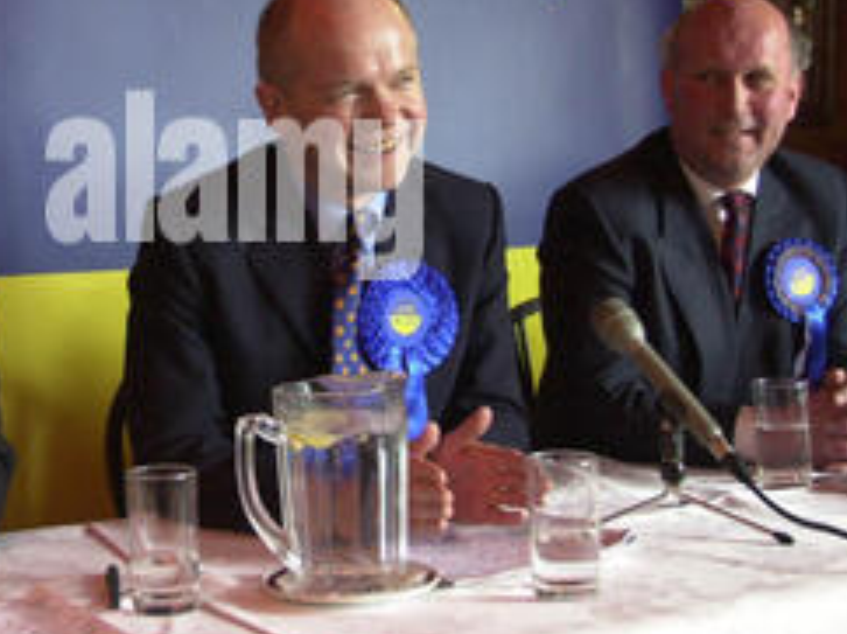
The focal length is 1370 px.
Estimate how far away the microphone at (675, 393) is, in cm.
152.1
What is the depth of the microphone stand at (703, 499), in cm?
169.3
